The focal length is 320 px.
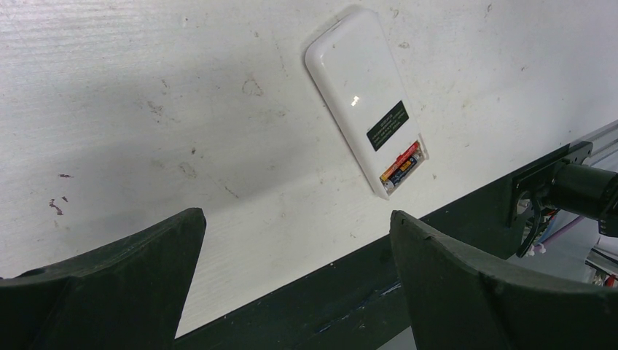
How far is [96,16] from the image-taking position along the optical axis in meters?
0.137

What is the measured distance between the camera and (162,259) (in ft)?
0.352

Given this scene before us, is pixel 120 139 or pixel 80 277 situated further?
pixel 120 139

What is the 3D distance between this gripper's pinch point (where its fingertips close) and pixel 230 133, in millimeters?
67

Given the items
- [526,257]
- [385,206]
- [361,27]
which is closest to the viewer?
[361,27]

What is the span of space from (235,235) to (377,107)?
0.127m

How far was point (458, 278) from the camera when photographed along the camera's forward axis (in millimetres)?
81

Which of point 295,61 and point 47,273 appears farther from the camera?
point 295,61

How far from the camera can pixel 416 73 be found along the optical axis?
244mm

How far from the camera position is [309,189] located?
224 mm

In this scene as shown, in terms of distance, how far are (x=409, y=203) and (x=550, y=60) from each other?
0.237 meters

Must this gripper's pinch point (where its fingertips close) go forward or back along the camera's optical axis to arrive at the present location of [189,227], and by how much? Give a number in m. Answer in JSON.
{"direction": "back", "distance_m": 0.019}

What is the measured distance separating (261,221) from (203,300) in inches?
2.51

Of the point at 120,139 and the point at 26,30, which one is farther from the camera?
the point at 120,139

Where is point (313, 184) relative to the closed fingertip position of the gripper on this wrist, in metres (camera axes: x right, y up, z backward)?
(0.010, 0.013, -0.076)

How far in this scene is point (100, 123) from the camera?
149 millimetres

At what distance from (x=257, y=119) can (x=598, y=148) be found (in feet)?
1.895

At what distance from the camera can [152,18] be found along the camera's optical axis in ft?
0.483

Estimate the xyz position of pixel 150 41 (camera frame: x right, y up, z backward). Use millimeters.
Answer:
(-75, 66, -149)

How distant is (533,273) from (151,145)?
167 mm

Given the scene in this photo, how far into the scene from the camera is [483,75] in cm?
28.8

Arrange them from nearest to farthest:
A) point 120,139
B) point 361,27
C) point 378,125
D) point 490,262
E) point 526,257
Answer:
point 490,262 < point 120,139 < point 361,27 < point 378,125 < point 526,257

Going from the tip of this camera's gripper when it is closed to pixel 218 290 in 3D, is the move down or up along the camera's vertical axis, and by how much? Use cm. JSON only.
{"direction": "down", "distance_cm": 5.8}

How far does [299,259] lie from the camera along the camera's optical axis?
0.785 ft

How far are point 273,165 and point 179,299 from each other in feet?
0.338

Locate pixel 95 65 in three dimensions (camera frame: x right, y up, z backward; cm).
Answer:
(-9.6, 5.2, -14.2)

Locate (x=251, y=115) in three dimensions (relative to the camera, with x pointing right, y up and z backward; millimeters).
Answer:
(-33, 37, -186)
